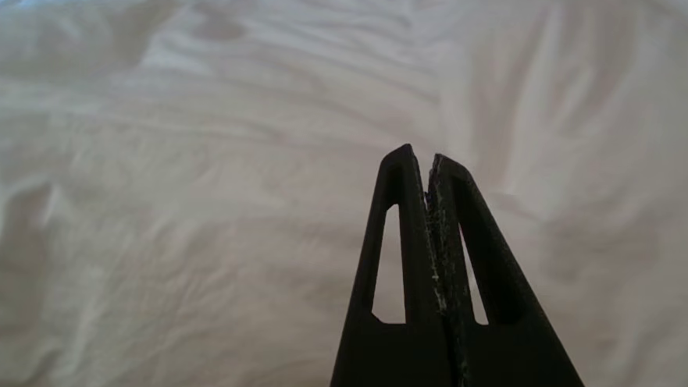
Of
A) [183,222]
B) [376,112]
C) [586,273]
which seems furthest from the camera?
[376,112]

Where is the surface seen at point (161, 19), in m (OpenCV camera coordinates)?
(-0.206, -0.197, 0.590)

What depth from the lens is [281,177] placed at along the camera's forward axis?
14.67 inches

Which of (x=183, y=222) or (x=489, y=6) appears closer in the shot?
(x=183, y=222)

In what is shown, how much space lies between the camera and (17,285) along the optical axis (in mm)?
352

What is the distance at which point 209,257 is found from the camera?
34.3 centimetres

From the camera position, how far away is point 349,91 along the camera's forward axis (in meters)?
0.467

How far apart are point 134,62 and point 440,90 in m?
0.308

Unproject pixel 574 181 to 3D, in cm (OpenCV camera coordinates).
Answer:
(15.5, -0.8, 32.9)

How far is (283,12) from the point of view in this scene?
64.2cm

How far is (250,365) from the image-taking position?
0.333 meters

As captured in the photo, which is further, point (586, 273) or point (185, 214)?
point (185, 214)

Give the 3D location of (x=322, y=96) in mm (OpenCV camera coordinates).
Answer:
(-19, -88, 459)

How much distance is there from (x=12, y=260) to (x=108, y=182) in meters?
0.076

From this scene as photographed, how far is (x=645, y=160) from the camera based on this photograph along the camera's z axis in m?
0.325

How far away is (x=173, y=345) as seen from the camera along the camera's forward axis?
33.5cm

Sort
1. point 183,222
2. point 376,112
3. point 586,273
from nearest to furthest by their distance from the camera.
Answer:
1. point 586,273
2. point 183,222
3. point 376,112

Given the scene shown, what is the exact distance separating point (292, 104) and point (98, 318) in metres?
0.224

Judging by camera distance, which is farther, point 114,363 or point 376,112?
point 376,112

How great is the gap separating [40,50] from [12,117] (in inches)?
4.95

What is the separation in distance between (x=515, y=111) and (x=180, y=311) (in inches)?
11.26

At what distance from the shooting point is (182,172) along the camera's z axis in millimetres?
380

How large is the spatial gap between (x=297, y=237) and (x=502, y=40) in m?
0.248
